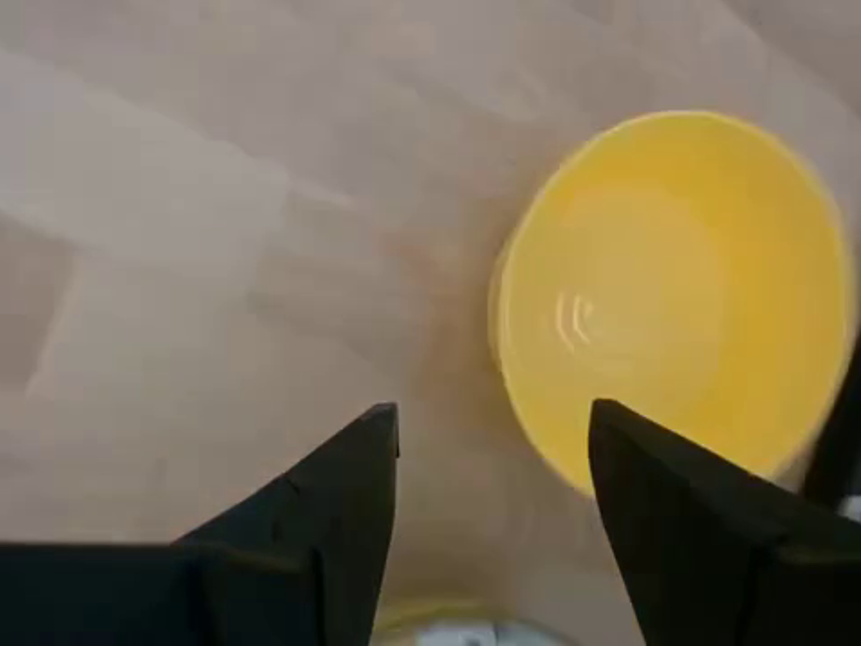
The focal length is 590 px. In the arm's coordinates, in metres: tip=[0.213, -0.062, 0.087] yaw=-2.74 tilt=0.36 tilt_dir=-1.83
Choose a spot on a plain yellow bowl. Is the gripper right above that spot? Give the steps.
Plain yellow bowl: at (672, 293)
Going straight down, the gripper lands at: (394, 352)
Error right in the image ~ 0.116 m
Error up in the image ~ 0.022 m
Image right, in the arm's axes = (cos(yaw), sin(yaw)) = (cos(-2.74), sin(-2.74)) = (-0.920, -0.391)
Image up, in the arm's axes = (-sin(yaw), cos(yaw)) = (0.391, -0.920)
Move = error right * image right + error up * image up = 0.116 * (-0.920, -0.391) + 0.022 * (0.391, -0.920) = (-0.098, -0.066) m
Goal = tip + move = (0.213, -0.062) + (-0.098, -0.066) = (0.115, -0.128) m
Distance to move = sqrt((-0.098)**2 + (-0.066)**2) = 0.118 m
Lined up (within 0.02 m)? 0.118 >= 0.02, so no
